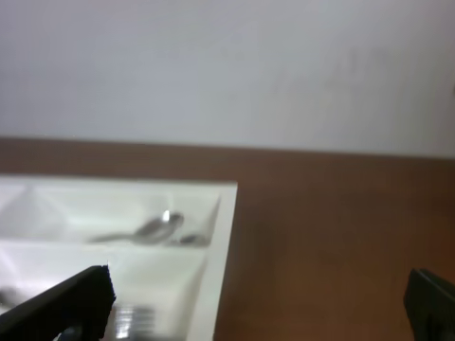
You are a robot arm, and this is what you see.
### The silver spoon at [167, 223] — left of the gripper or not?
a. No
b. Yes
b

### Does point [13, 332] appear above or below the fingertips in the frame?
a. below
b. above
a

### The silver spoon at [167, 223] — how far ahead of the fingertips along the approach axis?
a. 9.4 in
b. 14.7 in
a

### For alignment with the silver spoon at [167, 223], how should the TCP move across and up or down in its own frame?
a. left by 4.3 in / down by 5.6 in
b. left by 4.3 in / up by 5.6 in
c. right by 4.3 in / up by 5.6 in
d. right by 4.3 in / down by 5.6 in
a

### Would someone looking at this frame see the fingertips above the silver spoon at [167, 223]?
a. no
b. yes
a

